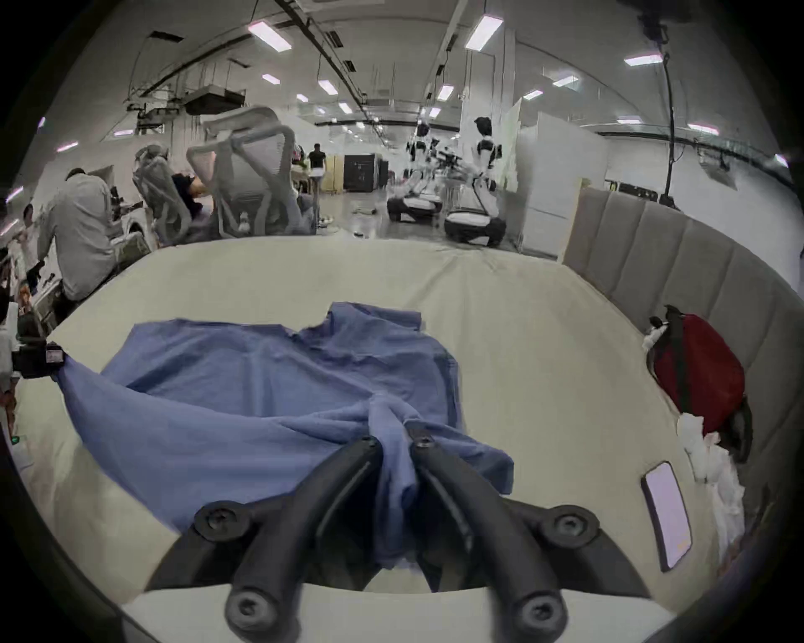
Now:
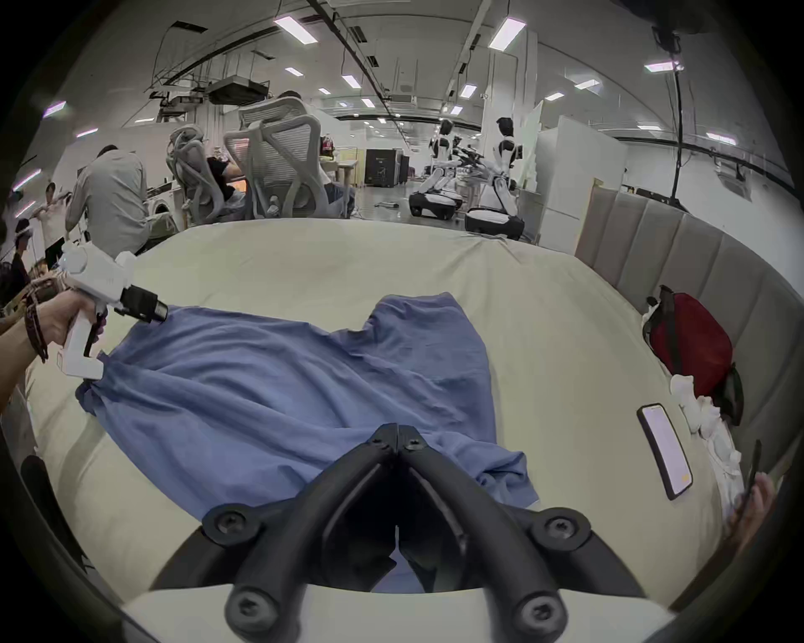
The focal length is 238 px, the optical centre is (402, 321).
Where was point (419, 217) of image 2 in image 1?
[398, 223]
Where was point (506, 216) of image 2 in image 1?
[487, 218]
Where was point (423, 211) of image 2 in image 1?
[402, 216]
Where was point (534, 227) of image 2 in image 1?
[516, 227]
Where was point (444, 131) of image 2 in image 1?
[420, 133]
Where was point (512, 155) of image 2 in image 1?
[491, 155]
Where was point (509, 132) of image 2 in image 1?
[487, 132]
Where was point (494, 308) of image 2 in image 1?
[466, 359]
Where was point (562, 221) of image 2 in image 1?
[546, 221]
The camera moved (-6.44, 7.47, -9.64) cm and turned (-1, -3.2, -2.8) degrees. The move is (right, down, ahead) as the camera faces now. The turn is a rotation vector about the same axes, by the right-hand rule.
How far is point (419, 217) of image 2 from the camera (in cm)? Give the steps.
Match in image 1: (398, 223)
Lens distortion: small
Without the rotation = (398, 223) rotated by (1, 3.2, 2.8) degrees = (416, 218)
Parallax in x = 416 − 419 = -3 px, too small to triangulate
Estimated depth ≈ 331.6 cm
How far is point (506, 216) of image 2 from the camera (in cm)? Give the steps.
Match in image 1: (487, 218)
Lens distortion: too large to triangulate
Estimated depth ≈ 243.7 cm
